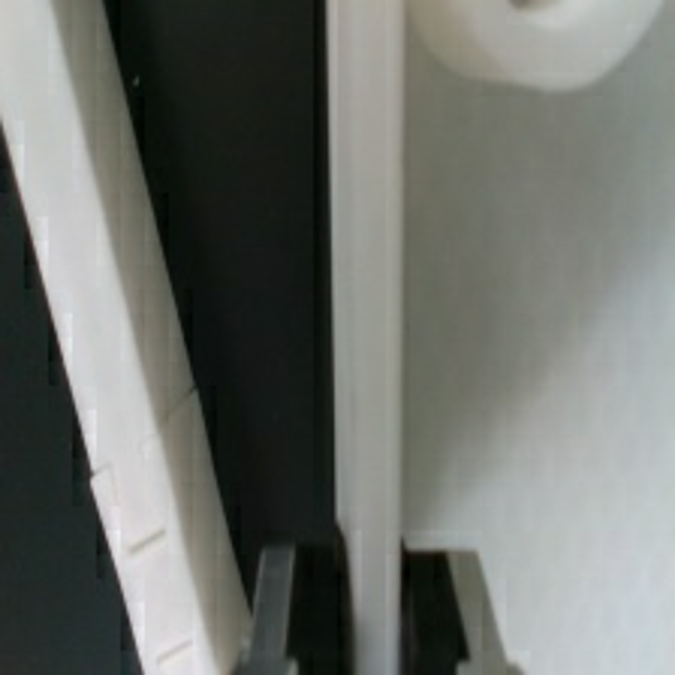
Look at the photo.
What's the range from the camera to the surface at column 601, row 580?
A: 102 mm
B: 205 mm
A
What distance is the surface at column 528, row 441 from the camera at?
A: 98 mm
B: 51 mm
A
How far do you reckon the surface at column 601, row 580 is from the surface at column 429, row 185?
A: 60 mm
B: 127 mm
A
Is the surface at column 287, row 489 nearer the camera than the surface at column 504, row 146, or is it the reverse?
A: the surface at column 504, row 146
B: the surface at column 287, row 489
A
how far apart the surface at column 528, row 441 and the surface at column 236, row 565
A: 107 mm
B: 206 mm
A
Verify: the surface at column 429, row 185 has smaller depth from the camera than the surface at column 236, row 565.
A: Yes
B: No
A
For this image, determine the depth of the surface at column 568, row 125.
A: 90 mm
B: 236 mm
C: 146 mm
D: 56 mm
A
